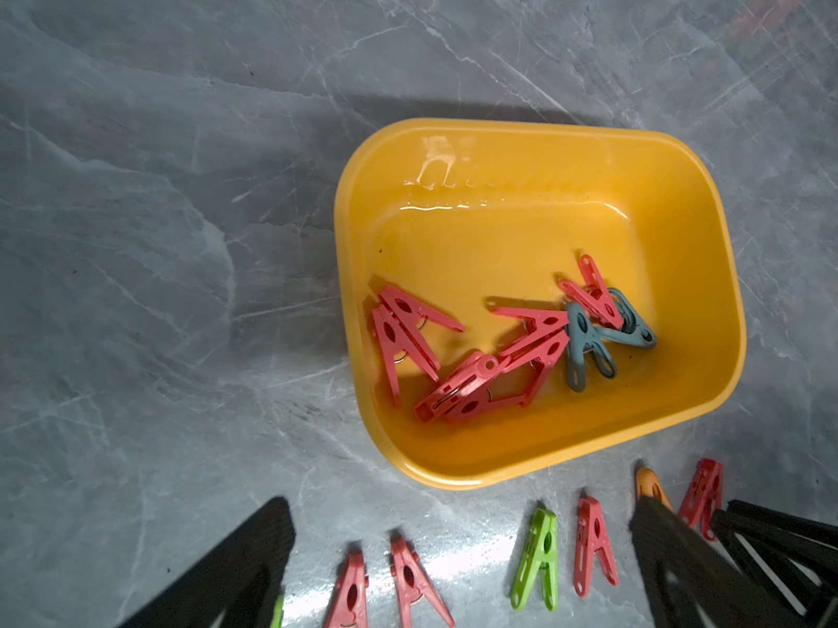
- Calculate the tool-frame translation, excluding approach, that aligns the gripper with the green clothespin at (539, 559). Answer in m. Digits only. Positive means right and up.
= (+0.044, -0.140)
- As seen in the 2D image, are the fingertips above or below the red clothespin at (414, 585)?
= above
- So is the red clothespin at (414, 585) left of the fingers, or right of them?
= left
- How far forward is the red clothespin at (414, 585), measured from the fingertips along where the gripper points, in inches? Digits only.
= 1.9
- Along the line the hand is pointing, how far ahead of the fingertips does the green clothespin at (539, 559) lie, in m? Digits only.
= 0.070
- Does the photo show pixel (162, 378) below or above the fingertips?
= above
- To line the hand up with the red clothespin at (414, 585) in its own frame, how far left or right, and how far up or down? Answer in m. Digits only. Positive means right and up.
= (-0.031, -0.126)
